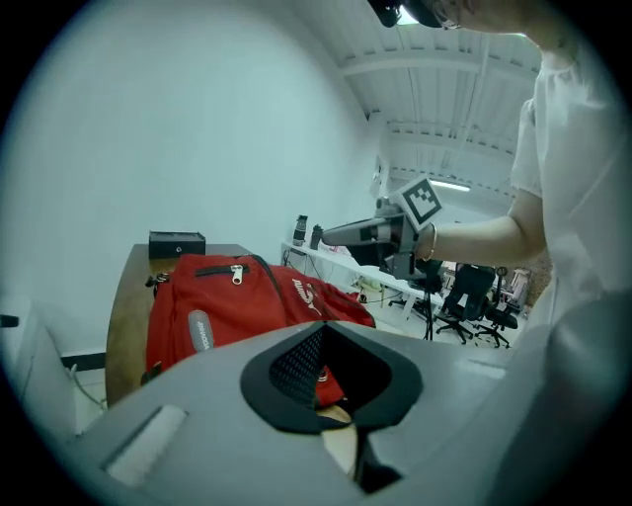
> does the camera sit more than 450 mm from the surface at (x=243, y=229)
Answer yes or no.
Yes.
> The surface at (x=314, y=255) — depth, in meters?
Approximately 1.035 m.
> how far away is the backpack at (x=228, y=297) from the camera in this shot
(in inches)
Approximately 7.4 in.
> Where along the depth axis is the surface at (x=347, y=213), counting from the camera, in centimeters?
Approximately 191.6 cm.
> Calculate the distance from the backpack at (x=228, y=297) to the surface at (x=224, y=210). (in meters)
Approximately 0.767 m.
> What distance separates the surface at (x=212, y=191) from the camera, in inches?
Approximately 26.5 in.
